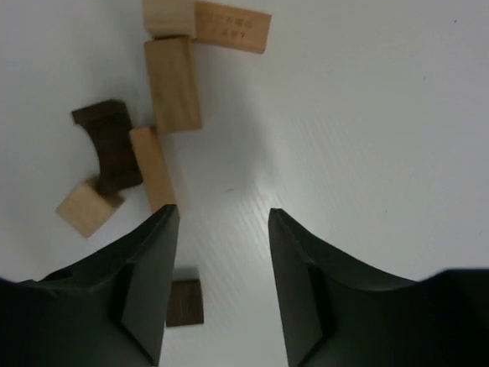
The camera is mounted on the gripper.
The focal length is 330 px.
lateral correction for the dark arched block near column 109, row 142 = left
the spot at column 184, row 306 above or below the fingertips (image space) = below
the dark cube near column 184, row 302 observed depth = 24.5 cm
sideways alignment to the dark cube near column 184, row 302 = left by 2.8 cm
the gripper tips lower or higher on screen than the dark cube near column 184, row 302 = higher
